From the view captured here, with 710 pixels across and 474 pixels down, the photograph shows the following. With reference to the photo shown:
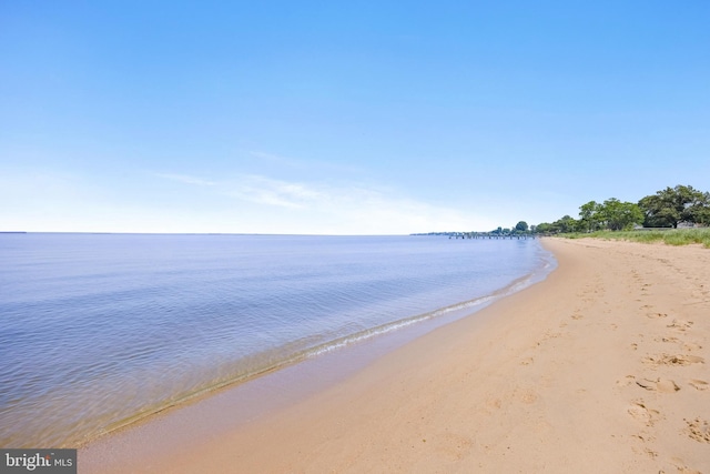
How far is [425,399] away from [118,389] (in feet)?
22.1

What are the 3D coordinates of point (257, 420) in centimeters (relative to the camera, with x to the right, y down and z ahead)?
(-169, 319, 555)

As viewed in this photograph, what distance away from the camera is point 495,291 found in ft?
60.2

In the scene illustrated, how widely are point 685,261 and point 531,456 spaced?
26.0 metres

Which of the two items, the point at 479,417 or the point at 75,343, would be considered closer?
the point at 479,417

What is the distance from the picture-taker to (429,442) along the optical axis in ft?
13.9

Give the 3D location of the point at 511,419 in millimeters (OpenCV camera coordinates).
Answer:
(2255, 2613, 4570)

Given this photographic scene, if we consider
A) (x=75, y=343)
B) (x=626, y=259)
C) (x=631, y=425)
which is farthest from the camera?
(x=626, y=259)

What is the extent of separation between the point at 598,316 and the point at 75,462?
12.7 metres

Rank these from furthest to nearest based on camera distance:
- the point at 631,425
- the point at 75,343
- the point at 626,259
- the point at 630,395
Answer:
the point at 626,259 → the point at 75,343 → the point at 630,395 → the point at 631,425

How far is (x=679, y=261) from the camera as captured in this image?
21.2 meters

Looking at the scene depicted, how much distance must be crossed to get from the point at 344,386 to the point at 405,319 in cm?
636

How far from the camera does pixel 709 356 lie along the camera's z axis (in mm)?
5941

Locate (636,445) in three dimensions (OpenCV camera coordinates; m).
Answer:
(3.30, 2.45, 3.73)

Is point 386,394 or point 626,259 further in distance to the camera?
point 626,259

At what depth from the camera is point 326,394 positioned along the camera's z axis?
21.2ft

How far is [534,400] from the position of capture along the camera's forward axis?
5.06 m

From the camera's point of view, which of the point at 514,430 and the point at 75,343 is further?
the point at 75,343

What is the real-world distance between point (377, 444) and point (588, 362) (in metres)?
4.78

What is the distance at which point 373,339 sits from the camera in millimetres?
10273

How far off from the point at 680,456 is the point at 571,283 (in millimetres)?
16927

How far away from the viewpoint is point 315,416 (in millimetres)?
5508

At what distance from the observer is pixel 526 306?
13.1 m
